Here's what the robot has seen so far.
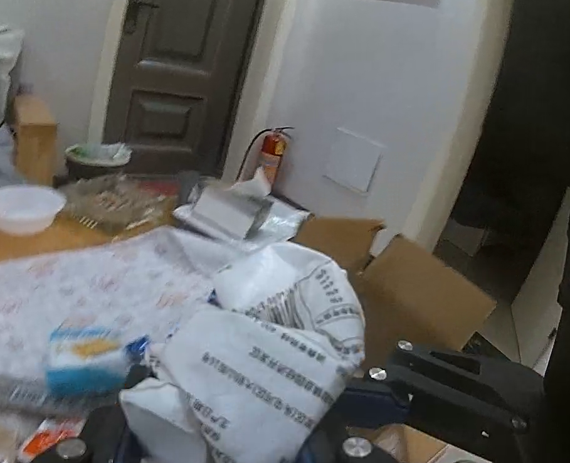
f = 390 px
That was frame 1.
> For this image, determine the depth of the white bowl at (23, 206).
51.5 cm
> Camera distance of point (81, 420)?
24.8 cm
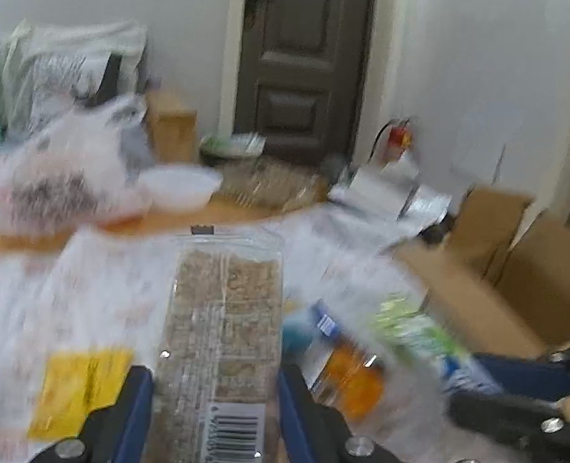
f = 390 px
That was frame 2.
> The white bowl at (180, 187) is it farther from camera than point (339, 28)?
No
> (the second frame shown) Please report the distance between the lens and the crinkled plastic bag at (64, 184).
42.5 cm
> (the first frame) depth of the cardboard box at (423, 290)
40.9 cm
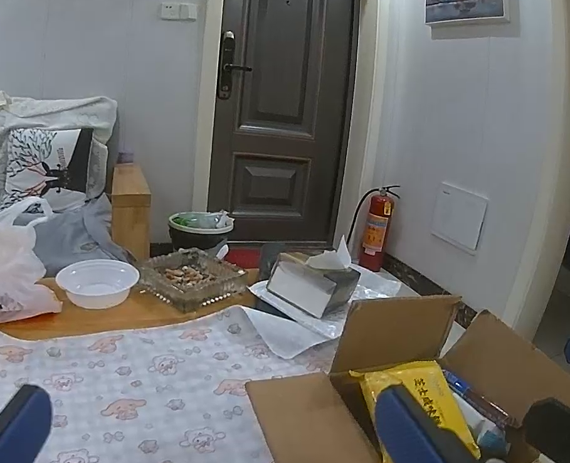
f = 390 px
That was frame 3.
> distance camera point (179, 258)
70.5 cm
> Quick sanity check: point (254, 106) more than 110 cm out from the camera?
Yes
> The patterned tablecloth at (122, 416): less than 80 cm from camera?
Yes
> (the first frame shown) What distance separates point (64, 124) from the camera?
154.9 cm
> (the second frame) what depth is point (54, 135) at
41.3 cm
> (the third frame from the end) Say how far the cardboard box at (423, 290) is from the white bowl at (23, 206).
59.3 cm
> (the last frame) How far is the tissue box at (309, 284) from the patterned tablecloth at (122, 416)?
31.2 cm
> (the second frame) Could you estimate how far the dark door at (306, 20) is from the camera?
202.5 cm
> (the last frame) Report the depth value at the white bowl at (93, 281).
57.7 cm
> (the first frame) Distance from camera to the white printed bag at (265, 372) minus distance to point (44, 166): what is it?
-86.3 cm
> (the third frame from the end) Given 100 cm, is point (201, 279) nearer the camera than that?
Yes
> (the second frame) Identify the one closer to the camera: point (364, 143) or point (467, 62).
Point (467, 62)
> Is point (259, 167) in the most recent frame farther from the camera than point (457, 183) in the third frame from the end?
Yes
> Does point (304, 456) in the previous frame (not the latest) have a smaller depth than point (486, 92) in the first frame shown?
Yes
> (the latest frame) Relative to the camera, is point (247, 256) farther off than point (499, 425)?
Yes
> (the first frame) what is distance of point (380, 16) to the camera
175.4 cm
